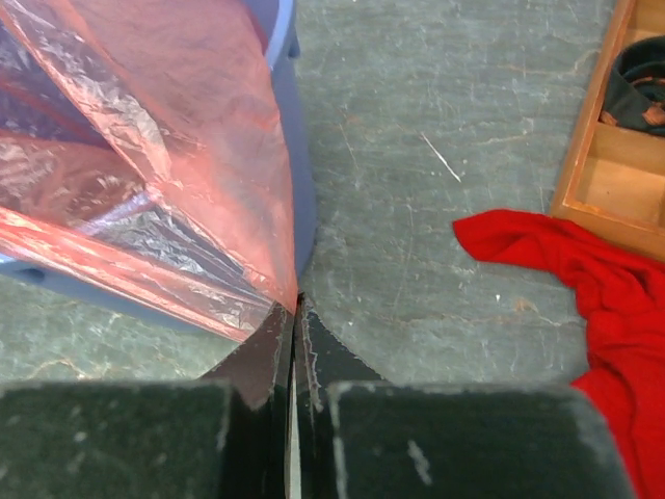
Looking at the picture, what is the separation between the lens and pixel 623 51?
40.9 centimetres

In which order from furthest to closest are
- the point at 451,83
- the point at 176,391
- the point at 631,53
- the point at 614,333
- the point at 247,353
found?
the point at 451,83, the point at 631,53, the point at 614,333, the point at 247,353, the point at 176,391

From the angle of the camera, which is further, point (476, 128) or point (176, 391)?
point (476, 128)

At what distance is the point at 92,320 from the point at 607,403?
46.0cm

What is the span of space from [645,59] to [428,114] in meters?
0.191

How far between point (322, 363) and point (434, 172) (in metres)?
0.403

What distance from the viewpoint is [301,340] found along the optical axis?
0.329 ft

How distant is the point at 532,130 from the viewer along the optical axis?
469mm

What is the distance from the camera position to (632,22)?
1.557ft

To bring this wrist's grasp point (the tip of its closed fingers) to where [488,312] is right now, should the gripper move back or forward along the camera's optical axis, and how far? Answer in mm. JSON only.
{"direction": "forward", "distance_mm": 258}

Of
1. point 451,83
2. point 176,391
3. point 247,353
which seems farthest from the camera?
point 451,83

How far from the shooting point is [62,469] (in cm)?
2.8

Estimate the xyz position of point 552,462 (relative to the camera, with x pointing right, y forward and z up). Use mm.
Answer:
(15, 31, -14)

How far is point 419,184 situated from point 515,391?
43.7cm

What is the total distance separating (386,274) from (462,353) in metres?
0.096

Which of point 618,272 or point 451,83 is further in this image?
point 451,83

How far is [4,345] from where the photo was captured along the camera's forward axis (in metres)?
0.438

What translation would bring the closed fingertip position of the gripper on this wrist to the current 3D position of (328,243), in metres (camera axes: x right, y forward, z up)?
(0.009, 0.296, 0.023)

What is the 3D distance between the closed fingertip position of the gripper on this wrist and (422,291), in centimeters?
28.7

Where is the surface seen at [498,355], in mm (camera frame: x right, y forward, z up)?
(141, 393, -90)

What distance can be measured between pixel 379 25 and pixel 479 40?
4.57 inches

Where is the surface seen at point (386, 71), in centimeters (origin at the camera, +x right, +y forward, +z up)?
(6.0, 51.6, 20.3)

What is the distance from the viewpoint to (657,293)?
374 mm

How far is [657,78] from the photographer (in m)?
0.426

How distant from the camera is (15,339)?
440mm

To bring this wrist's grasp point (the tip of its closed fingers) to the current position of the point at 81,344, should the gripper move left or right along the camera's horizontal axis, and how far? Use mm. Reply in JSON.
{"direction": "left", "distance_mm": 238}
